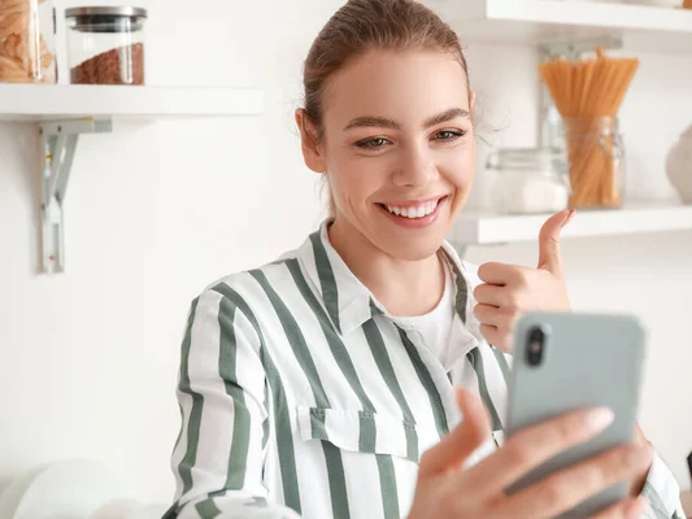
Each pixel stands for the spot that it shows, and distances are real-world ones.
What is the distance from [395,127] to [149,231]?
0.51 meters

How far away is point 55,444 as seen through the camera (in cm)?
146

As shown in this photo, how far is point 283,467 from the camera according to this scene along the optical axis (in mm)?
1082

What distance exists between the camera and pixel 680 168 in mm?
1960

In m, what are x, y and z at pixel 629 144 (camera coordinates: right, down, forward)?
(0.52, -0.21, 2.08)

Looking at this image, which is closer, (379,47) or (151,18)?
(379,47)

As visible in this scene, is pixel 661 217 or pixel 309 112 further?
pixel 661 217

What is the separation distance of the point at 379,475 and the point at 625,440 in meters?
0.45

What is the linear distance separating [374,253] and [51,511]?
51 centimetres

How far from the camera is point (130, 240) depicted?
1502 millimetres

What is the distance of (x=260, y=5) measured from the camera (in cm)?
160

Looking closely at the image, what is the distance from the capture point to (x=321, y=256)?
121 cm

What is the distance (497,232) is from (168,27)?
21.4 inches

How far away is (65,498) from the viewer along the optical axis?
1.35 meters

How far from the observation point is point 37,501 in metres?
1.33

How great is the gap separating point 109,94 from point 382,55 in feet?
1.03

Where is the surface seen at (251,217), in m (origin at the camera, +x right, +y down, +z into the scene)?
(-0.14, -0.06, 1.62)

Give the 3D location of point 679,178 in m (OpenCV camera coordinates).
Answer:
(0.58, -0.14, 1.96)

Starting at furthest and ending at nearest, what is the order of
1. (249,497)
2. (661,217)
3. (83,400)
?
(661,217)
(83,400)
(249,497)

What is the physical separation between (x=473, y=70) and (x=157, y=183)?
1.96 feet

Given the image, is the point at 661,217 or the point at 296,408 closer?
the point at 296,408

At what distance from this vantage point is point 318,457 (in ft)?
3.62

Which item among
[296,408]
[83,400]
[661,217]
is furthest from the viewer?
[661,217]
